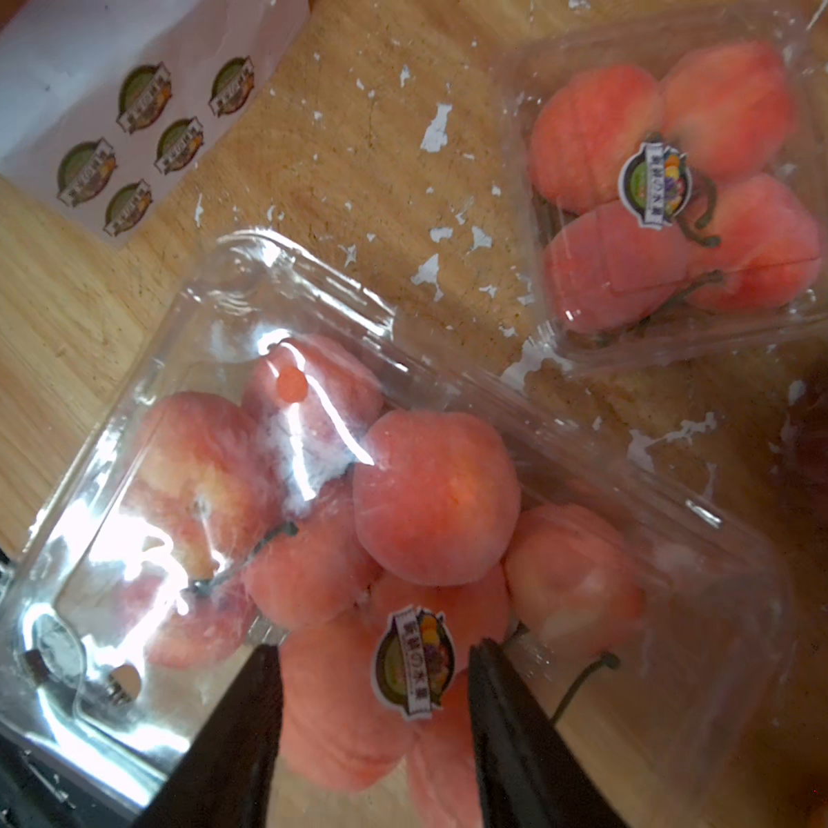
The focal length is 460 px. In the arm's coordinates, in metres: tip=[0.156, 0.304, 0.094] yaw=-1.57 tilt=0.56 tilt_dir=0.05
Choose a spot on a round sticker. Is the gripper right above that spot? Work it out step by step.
Round sticker: at (415, 659)
Spot straight below the gripper: (382, 642)
Error right in the picture ≈ 0.007 m
Error up in the picture ≈ -0.004 m
Picture right, in the arm's axes = (cos(yaw), sin(yaw)) = (cos(-1.57), sin(-1.57)) = (0.001, -1.000)
Picture up, in the arm's axes = (-sin(yaw), cos(yaw)) = (1.000, 0.001)
Move = error right · picture right + error up · picture up = 0.007 · (0.001, -1.000) + (-0.004) · (1.000, 0.001) = (-0.004, -0.007) m
Goal = tip + move = (0.156, 0.304) + (-0.004, -0.007) = (0.152, 0.297) m
Distance to move = √((-0.004)² + (-0.007)²) = 0.008 m
Lined up (within 0.02 m)? 0.008 < 0.02, so yes
